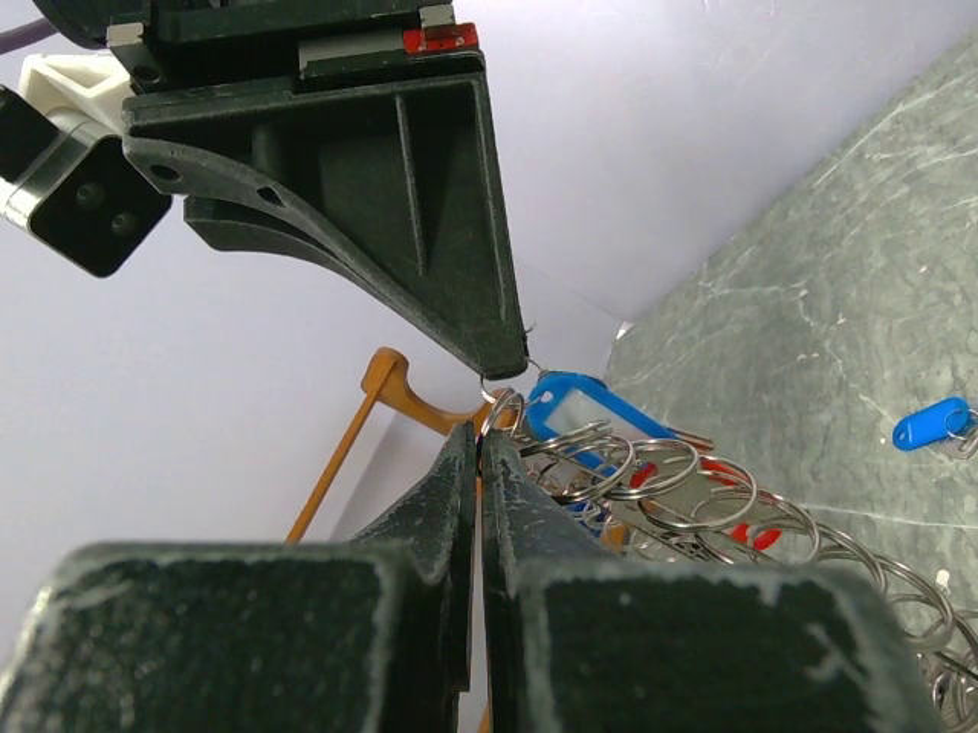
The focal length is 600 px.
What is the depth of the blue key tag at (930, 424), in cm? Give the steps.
Actual size ≈ 4.4 cm
Edge pixels: (892, 440), (967, 410)
Size in pixels = √((967 - 892)² + (440 - 410)²) = 81 px
Depth = focal length × actual size / size in pixels = 600 × 4.4 / 81 = 32.6 cm
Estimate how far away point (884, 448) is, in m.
0.366
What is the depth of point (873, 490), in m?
0.359
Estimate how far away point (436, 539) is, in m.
0.081
